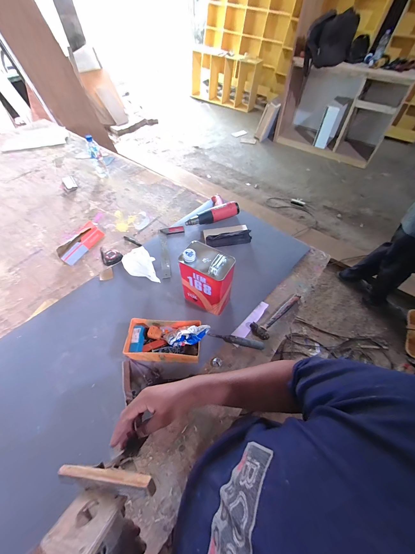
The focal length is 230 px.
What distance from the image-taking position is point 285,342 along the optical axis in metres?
1.68

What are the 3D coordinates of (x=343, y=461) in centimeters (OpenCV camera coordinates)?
(12.5, 16.9, 20.8)

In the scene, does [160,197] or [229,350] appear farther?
[160,197]

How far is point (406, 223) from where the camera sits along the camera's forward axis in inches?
52.88

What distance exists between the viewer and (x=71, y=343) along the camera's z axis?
2.635 ft

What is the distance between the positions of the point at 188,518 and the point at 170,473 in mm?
293

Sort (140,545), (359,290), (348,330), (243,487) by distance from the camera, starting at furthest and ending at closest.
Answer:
(359,290), (348,330), (140,545), (243,487)

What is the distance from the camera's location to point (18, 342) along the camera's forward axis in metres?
0.81

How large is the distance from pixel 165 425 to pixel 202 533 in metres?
0.15

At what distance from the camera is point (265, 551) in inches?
8.24

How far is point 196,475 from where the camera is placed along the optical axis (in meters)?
0.41

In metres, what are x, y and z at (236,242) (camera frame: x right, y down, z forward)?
(0.140, -0.166, 1.084)

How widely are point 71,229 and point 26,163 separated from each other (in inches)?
32.42

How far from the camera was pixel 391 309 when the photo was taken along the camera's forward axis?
70.12 inches

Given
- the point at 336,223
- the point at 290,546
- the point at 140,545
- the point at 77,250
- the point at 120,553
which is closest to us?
the point at 290,546

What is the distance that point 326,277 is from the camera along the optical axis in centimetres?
203.5

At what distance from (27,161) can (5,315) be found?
1221mm

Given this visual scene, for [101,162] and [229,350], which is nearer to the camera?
[229,350]

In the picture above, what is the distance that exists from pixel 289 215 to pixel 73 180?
6.722 feet

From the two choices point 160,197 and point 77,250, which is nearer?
point 77,250

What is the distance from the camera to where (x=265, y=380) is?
17.61 inches

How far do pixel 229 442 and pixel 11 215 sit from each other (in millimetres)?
1539

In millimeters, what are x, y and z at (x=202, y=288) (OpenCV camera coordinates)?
(-18, 41, 772)
